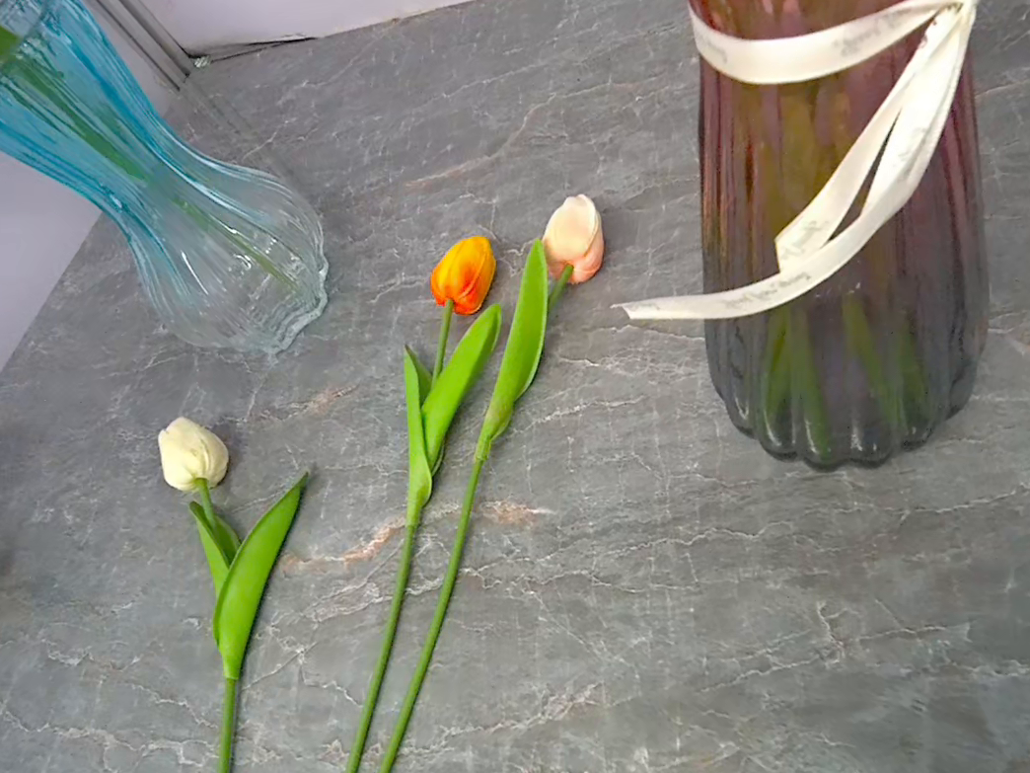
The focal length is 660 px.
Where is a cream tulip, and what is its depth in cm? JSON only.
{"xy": [193, 452], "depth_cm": 39.7}
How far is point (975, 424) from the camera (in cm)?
26.5
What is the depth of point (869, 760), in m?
0.232
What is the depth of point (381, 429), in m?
0.389
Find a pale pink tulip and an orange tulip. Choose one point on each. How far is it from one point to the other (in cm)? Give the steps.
Pale pink tulip: pixel (572, 237), depth ≈ 35.6 cm
Orange tulip: pixel (466, 274), depth ≈ 37.9 cm
Difference across the image ≈ 6.2 cm
Depth difference = 37.9 − 35.6 = 2.3 cm
Total distance = √(difference across the image² + depth difference²) = √(6.2² + 2.3²) = 6.6 cm
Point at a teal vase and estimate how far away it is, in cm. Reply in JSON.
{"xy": [140, 163], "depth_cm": 35.6}
